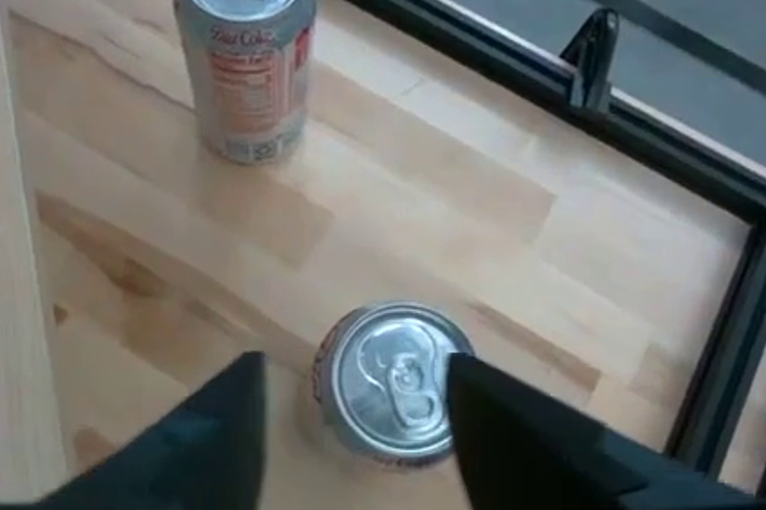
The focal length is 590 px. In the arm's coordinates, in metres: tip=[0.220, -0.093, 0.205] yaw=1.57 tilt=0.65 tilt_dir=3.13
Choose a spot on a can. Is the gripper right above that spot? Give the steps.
Can: at (243, 0)
Going straight down, the gripper lands at: (344, 417)
Offset right in the image ≈ -0.041 m
Offset up in the image ≈ 0.173 m
Image right, in the arm's axes = (cos(yaw), sin(yaw)) = (cos(1.57), sin(1.57)) = (0.001, 1.000)
Image up, in the arm's axes = (-sin(yaw), cos(yaw)) = (-1.000, 0.001)
Move = offset right · image right + offset up · image up = -0.041 · (0.001, 1.000) + 0.173 · (-1.000, 0.001) = (-0.173, -0.041) m
Goal = tip + move = (0.220, -0.093) + (-0.173, -0.041) = (0.047, -0.134) m
Distance to move = √((-0.173)² + (-0.041)²) = 0.178 m
Lined up (within 0.02 m)? 0.178 ≥ 0.02, so no
